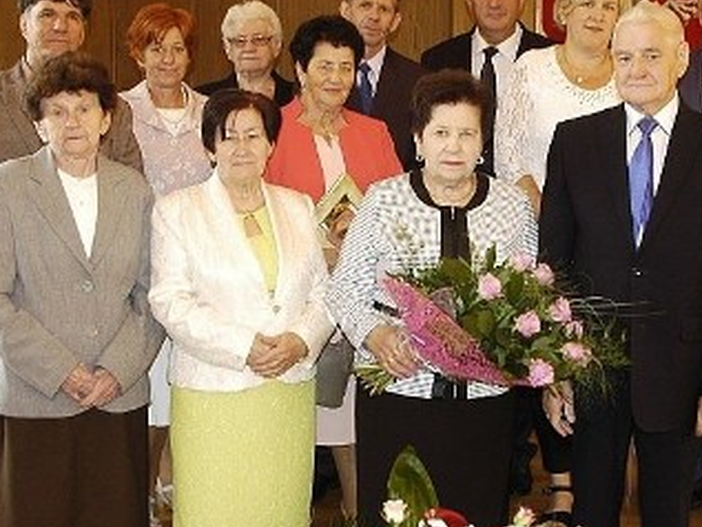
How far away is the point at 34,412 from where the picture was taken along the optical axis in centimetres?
311

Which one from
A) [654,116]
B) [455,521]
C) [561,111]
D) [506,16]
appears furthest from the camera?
[506,16]

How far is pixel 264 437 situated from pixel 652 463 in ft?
3.28

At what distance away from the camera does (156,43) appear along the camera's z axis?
3730 mm

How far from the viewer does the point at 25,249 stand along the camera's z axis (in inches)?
121

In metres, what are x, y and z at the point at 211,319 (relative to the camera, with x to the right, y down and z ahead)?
(-0.35, 0.14, 3.00)

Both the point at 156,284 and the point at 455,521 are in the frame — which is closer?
the point at 455,521

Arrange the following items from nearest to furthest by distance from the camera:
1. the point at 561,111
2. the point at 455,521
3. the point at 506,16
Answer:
1. the point at 455,521
2. the point at 561,111
3. the point at 506,16

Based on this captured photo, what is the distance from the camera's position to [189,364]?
3.09 meters

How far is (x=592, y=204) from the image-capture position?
2.78 meters

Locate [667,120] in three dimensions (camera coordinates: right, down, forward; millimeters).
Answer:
(749, -338, 2757)

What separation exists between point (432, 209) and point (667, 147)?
1.87 feet

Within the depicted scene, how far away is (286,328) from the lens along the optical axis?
9.95ft

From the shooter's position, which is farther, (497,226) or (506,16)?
(506,16)

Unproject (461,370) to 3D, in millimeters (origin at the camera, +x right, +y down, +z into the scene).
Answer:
(234, 226, 2468)

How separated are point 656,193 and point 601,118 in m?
0.23

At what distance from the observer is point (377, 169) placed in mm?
3483

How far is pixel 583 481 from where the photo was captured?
9.52ft

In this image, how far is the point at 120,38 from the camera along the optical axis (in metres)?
7.04

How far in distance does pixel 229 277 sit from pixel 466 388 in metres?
0.68

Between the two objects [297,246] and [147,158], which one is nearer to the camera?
[297,246]

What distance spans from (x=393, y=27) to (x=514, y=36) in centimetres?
43

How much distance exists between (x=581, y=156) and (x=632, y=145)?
4.9 inches
